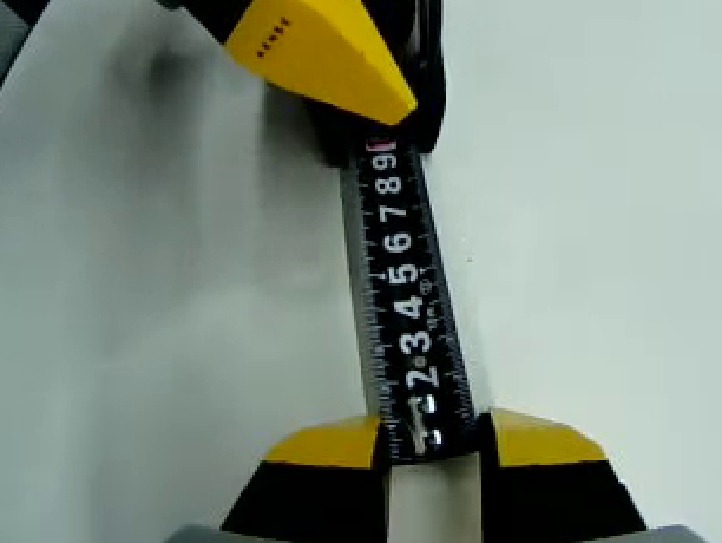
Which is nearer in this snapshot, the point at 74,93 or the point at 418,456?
the point at 418,456

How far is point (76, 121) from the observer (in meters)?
0.199

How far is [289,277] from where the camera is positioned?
0.155m

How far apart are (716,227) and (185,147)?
0.197 metres

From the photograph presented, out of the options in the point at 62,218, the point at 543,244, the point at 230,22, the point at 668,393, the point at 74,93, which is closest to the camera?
the point at 230,22

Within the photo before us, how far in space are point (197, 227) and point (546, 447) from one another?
0.424 feet

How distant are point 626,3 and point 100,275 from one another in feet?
0.840

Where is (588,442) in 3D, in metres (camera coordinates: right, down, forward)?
(0.044, 0.036, 0.089)

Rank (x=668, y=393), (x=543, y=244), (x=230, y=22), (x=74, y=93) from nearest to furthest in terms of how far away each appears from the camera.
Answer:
1. (x=230, y=22)
2. (x=668, y=393)
3. (x=543, y=244)
4. (x=74, y=93)

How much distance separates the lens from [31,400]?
14.7cm

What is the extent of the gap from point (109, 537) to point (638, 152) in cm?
22.0

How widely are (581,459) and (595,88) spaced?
146 millimetres

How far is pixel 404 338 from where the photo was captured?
125mm

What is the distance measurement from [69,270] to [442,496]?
0.148 metres

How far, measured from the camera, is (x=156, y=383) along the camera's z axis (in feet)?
0.478

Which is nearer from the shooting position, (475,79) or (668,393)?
(668,393)

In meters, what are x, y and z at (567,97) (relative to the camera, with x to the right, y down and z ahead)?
(0.078, -0.064, 0.170)

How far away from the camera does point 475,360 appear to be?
13.7 centimetres

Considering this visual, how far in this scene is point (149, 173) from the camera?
0.179 m

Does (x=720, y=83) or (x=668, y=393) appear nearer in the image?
(x=668, y=393)

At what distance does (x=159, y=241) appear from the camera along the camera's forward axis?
0.166 m

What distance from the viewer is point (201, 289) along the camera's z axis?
157 mm

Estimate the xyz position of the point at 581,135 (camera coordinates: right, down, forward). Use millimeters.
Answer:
(79, -47, 162)
